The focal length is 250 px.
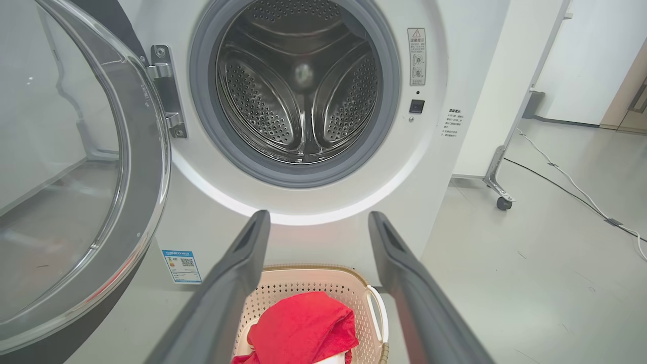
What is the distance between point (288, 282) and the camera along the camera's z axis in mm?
500

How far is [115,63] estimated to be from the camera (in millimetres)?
207

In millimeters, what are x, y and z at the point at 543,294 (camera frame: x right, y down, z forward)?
(595, 267, 654)

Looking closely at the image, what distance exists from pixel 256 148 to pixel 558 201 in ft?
4.544

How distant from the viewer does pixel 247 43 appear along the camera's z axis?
63.1 centimetres

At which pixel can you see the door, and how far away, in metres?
[76, 176], 0.225 metres

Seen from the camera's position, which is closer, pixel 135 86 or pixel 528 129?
pixel 135 86

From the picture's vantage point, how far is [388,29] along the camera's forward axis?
332mm

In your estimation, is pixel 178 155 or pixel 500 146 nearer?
pixel 178 155

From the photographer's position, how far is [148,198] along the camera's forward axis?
0.867 feet

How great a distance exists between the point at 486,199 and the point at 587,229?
37.6cm

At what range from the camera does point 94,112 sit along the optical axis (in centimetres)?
22.3

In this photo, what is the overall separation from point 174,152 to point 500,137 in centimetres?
114.5

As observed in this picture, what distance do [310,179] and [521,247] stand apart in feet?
2.663

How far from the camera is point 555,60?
87.99 inches

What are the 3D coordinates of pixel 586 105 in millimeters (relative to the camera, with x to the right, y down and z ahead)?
(2707, -953, 2426)

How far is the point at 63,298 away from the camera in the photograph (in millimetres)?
195

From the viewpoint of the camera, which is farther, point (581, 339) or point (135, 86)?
point (581, 339)
